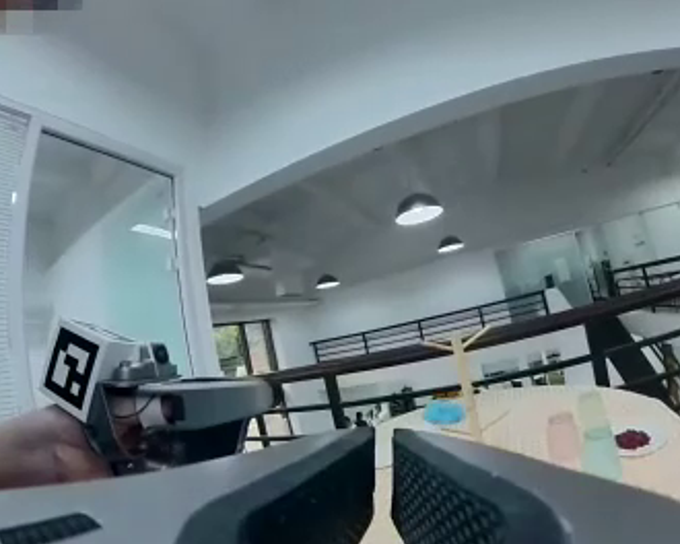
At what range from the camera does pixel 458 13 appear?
58.21 inches

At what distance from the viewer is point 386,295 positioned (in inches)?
293.67

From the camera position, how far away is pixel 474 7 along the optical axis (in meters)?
1.44

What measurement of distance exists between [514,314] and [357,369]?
5.96 meters

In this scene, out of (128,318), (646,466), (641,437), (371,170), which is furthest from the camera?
(371,170)

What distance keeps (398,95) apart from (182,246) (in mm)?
1552

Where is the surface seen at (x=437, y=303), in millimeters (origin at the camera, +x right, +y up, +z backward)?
(2248, -739, -6915)

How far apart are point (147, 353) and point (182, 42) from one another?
289.2cm

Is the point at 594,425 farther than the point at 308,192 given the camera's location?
No

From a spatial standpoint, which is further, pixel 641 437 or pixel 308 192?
pixel 308 192

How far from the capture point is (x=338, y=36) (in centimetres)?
184.5

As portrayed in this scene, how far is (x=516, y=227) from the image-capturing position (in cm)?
603.8

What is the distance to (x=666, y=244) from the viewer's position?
4.25 meters

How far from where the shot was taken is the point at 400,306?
287.04 inches

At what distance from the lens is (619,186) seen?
4.89 metres

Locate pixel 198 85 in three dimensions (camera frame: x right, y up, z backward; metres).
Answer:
(-1.160, 1.478, -2.229)

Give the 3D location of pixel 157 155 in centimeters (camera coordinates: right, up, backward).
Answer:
(-117.7, 73.6, -183.0)

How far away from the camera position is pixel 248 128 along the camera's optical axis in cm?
205.0

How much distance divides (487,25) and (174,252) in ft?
7.54

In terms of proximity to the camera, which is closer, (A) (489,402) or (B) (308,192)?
(A) (489,402)

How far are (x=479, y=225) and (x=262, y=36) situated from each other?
5662 mm

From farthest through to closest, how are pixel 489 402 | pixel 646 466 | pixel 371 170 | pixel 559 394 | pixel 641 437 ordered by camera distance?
pixel 371 170 > pixel 489 402 > pixel 559 394 > pixel 641 437 > pixel 646 466

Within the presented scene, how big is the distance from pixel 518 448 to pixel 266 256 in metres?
4.99
